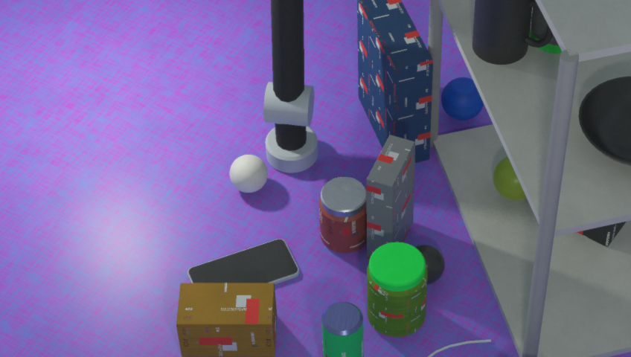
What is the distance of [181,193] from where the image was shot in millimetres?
2216

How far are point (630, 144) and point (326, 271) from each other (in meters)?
0.49

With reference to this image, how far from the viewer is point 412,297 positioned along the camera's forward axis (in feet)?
6.44

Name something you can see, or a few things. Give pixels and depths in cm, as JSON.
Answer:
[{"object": "box", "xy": [394, 74], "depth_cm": 208.5}, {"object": "jar", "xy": [396, 289], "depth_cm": 194.7}]

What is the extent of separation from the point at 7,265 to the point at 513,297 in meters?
0.72

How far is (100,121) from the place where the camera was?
2.32 m

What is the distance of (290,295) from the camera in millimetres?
2082

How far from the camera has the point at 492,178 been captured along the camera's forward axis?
2.20 m

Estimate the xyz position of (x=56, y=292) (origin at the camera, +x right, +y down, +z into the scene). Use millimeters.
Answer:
(-366, 162, 2099)

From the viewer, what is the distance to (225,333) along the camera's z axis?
1976 mm

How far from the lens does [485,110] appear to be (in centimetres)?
230.9

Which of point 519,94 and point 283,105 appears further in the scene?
point 283,105

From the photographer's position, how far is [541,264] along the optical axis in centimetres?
178.6

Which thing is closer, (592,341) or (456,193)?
(592,341)

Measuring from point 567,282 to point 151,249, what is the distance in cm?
59.6

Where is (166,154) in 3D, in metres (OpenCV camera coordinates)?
(-0.228, -0.037, 2.269)

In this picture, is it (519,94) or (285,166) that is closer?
(519,94)

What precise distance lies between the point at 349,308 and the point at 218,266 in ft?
0.93
